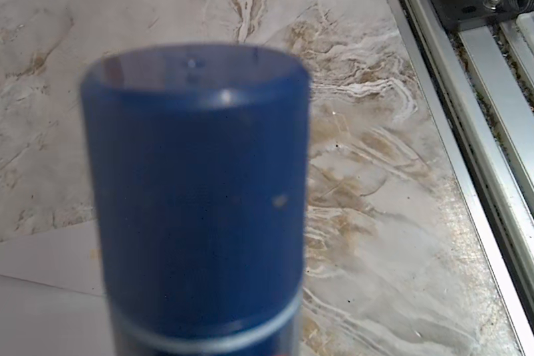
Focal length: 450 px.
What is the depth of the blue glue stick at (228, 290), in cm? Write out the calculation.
Real size: about 2.2 cm
Edges: (106, 290), (300, 290)
Size in pixels = 300 - 106 = 194 px
Depth = focal length * real size / size in pixels = 450 * 2.2 / 194 = 5.1 cm
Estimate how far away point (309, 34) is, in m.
0.38
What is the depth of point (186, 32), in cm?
41.2
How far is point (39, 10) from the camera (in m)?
0.48
